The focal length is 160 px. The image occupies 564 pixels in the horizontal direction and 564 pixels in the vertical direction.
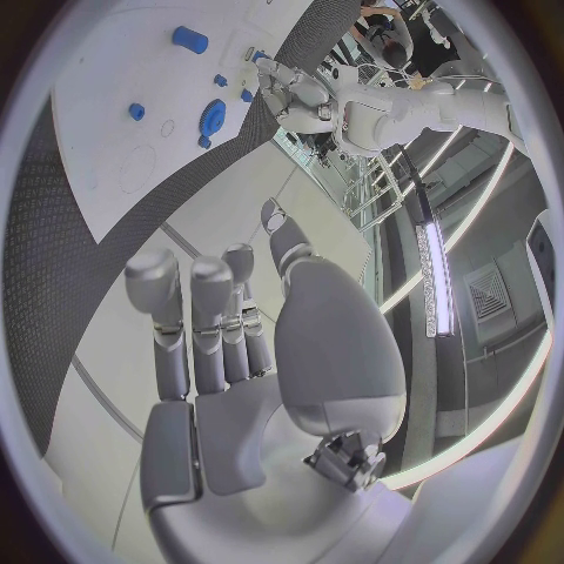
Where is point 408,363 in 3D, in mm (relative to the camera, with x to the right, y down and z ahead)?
(1728, 862, 1552)

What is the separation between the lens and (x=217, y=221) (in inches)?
39.78

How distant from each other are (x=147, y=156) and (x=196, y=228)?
37.22 inches

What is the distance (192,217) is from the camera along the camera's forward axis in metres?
0.974

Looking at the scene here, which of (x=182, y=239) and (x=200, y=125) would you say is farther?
(x=182, y=239)

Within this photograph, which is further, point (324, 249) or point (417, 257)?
point (417, 257)

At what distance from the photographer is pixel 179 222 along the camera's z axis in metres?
0.939

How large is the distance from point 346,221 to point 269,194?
632 millimetres

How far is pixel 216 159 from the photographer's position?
0.329 metres

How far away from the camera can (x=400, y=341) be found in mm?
1787

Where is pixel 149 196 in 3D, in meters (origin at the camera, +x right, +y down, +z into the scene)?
(-0.207, -0.111, 0.197)

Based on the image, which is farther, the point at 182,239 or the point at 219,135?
the point at 182,239

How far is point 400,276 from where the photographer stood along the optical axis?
6.803 feet

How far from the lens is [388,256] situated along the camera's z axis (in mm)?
2401

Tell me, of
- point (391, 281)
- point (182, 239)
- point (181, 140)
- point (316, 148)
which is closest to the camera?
point (181, 140)

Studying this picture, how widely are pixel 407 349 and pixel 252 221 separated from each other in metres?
2.289

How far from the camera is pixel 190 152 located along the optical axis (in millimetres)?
216

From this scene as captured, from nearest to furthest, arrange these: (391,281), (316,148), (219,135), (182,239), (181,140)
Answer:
(181,140)
(219,135)
(182,239)
(316,148)
(391,281)

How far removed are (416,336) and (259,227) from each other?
7.385 ft

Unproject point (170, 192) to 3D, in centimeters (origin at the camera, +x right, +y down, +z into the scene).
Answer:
(-20.2, -13.7, 24.6)

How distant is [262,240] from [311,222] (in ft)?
1.331

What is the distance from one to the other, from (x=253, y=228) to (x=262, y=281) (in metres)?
0.298

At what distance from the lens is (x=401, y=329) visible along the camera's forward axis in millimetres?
1840
